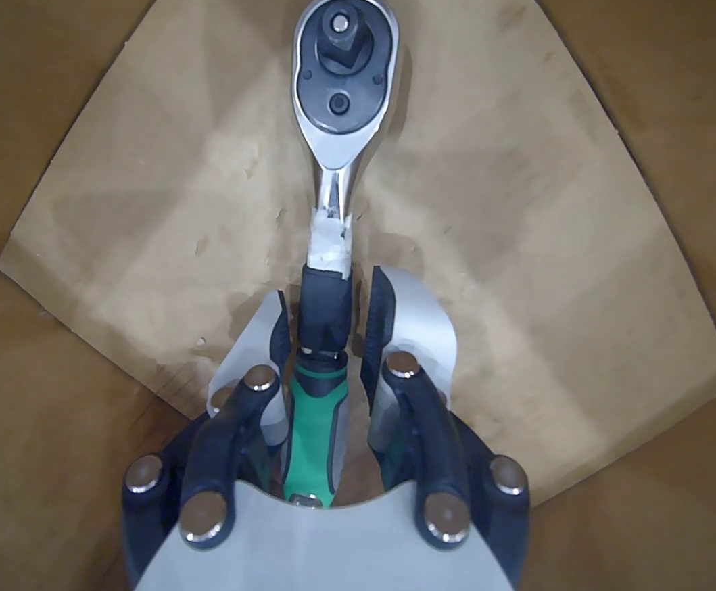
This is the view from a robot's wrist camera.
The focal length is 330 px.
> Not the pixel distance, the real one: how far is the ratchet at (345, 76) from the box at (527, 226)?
Approximately 3.4 inches.
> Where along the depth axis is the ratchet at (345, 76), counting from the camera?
3.2 inches from the camera.
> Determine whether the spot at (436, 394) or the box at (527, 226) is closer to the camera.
Pretty sure it's the spot at (436, 394).
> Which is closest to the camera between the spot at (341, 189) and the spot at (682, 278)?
I'd say the spot at (341, 189).
